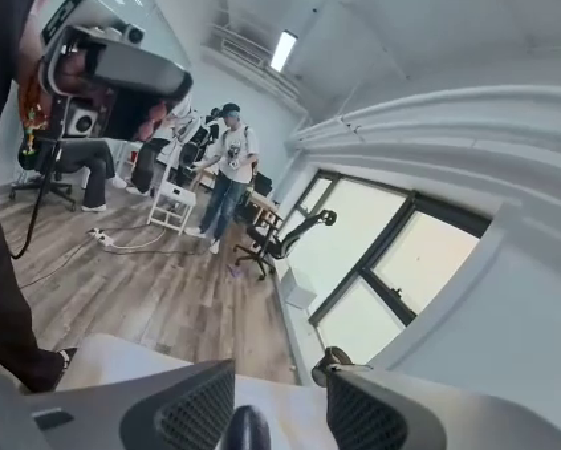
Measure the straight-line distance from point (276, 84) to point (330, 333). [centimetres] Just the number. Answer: 463
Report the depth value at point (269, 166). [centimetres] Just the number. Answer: 467
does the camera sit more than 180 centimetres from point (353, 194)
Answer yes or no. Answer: yes
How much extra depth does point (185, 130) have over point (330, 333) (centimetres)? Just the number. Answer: 63
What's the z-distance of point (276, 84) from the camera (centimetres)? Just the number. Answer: 391
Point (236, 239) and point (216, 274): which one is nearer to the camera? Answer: point (216, 274)
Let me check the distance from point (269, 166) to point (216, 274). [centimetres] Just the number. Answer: 332
